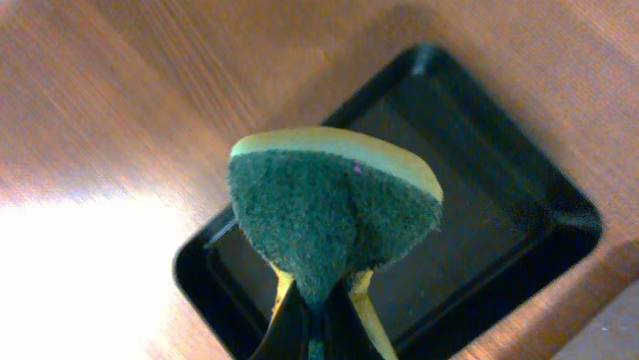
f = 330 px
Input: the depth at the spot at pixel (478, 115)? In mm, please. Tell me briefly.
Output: About 251mm.
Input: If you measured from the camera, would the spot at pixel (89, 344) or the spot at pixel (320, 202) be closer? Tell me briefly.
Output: Should be the spot at pixel (320, 202).
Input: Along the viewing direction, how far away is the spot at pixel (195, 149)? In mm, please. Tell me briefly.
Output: 299mm, roughly.
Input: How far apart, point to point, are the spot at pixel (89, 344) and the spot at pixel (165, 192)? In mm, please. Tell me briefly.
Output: 166mm or so.
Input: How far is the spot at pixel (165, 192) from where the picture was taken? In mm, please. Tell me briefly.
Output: I'd say 302mm.
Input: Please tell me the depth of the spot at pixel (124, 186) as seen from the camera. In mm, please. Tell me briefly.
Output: Approximately 308mm.
